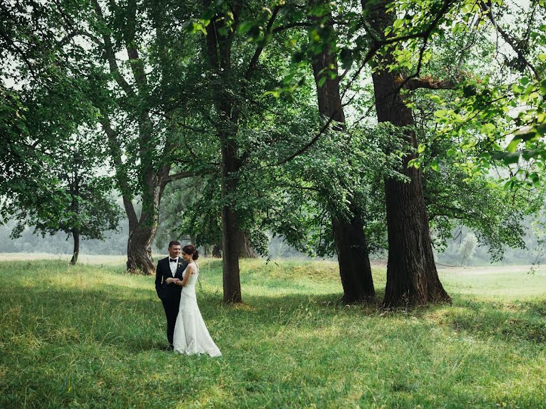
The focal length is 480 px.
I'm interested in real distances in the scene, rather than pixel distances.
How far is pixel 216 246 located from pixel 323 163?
2294 centimetres

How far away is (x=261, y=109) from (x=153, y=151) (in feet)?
10.3

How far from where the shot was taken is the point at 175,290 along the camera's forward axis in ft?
27.4

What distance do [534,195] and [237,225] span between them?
40.4 ft

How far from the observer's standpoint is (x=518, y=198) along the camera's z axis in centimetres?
1762

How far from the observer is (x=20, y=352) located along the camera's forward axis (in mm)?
6774

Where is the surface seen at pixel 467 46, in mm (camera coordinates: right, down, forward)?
(4057, -3289, 9992)

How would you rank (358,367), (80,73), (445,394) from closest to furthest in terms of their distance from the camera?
(445,394) < (358,367) < (80,73)

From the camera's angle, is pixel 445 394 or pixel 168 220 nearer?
pixel 445 394

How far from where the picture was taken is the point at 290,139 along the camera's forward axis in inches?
473

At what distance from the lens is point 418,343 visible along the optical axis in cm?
872

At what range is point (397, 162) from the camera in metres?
12.6

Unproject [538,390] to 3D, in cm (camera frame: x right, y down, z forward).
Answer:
(324, 227, 582)

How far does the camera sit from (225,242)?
13.5m

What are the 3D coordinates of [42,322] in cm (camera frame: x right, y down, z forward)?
(-415, 214, 881)

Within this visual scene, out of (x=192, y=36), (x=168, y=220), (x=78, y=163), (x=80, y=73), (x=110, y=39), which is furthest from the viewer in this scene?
(x=168, y=220)

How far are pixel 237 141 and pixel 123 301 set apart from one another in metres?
5.21

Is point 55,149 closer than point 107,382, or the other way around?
point 107,382

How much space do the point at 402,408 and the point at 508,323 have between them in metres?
6.89

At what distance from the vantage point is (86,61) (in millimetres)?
12662

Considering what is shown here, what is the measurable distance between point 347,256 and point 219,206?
16.8ft

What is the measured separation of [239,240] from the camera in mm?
30986

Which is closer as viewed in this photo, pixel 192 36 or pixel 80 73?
pixel 80 73
